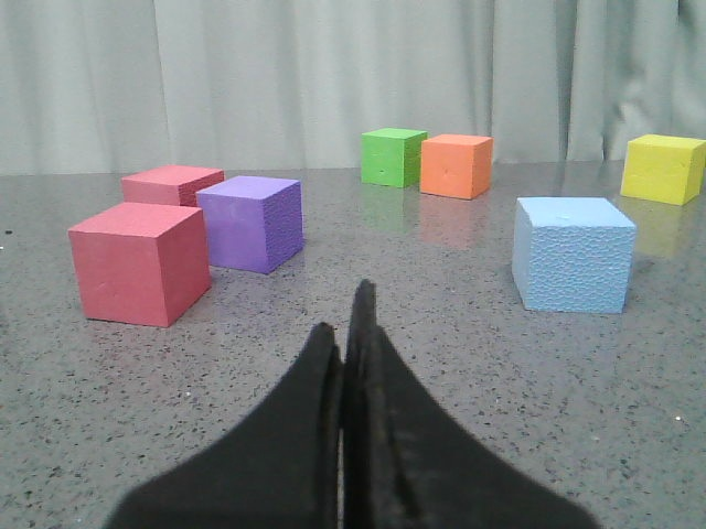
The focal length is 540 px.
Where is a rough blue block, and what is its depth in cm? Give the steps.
Position in the image: (575, 243)
Opposite edges: (513, 252), (631, 257)
Apparent size = √((631 - 513)² + (257 - 252)²) = 118 px
Physical size ≈ 7.5 cm
Depth = focal length × physical size / apparent size = 540 × 7.5 / 118 = 34.3 cm
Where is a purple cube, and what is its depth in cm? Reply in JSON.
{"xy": [250, 212], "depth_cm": 40.1}
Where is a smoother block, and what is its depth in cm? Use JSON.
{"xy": [391, 151], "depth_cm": 64.5}
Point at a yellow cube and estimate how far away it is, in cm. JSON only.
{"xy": [663, 171], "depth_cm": 56.4}
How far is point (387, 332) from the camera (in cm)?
33.0
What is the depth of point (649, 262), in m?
0.422
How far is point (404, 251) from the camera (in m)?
0.454
